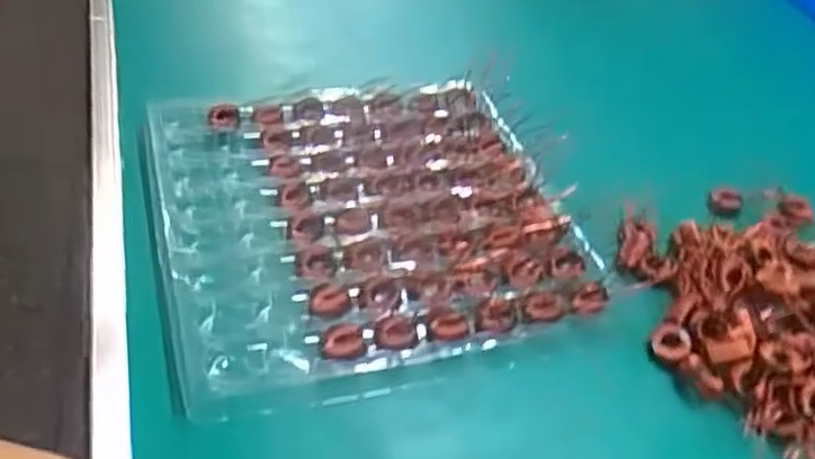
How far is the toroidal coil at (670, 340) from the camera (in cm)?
49.9
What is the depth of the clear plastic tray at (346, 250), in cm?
54.6
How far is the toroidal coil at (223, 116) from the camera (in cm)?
60.1
